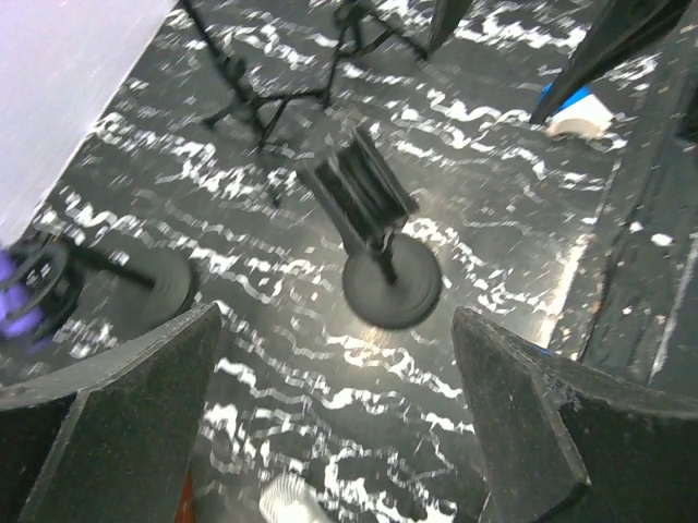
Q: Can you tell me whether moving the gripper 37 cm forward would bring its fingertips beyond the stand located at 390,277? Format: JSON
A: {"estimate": true}
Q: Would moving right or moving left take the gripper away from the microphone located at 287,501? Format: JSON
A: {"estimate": "right"}
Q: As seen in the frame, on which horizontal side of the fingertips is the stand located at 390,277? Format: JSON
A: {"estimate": "right"}
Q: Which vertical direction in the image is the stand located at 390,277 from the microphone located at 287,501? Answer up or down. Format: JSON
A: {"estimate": "up"}
